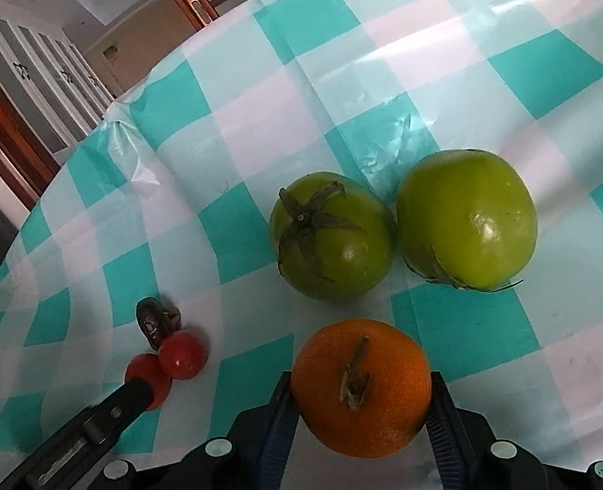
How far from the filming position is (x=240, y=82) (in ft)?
0.713

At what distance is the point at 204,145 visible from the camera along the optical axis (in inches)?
8.97

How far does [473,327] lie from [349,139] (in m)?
0.127

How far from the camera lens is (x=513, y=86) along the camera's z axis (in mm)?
165

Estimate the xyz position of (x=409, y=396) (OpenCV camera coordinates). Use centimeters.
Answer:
(3.1, 4.5, 9.4)

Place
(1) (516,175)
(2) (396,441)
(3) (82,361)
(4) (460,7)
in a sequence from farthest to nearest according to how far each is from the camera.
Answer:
(3) (82,361) → (4) (460,7) → (1) (516,175) → (2) (396,441)

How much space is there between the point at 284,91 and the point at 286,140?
0.033 m

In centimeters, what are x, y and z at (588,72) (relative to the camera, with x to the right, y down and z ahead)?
(15.0, -10.5, 13.0)

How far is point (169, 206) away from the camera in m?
0.263

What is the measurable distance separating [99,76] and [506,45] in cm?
384.9

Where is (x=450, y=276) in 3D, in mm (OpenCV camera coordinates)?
(55, 11, 122)

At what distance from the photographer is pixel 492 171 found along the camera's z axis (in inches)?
4.50

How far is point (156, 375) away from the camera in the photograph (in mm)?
209

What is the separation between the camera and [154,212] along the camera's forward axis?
0.268 metres

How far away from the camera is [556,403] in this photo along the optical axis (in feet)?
0.284

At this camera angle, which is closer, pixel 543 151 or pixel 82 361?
pixel 543 151

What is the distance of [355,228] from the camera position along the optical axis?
0.150 meters

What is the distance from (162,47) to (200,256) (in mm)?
3810

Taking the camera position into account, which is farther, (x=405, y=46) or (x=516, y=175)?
(x=405, y=46)

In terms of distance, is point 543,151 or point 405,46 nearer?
point 543,151

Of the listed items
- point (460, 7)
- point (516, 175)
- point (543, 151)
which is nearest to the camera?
point (516, 175)

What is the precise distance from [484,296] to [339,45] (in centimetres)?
17.0

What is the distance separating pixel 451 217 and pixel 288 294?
120mm
